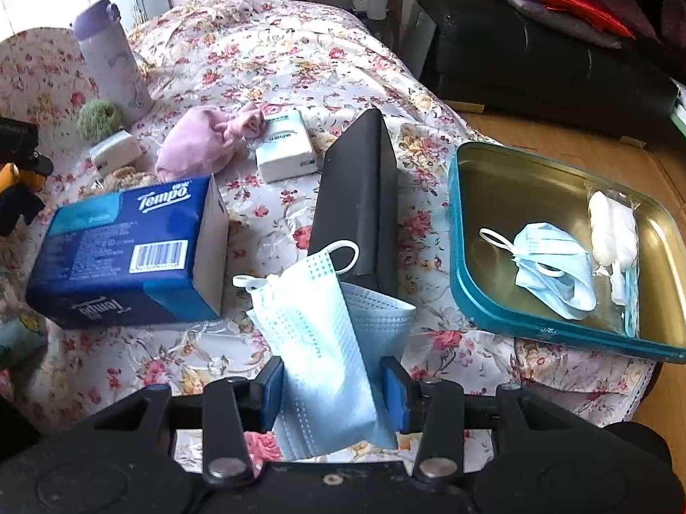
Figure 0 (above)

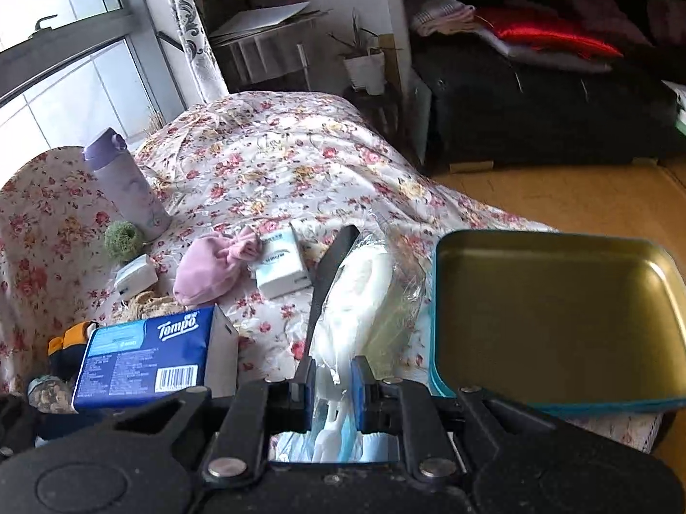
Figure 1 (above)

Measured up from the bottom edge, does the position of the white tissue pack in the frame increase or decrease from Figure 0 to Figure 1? decrease
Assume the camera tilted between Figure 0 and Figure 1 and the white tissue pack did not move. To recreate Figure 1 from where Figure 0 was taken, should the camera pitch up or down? up
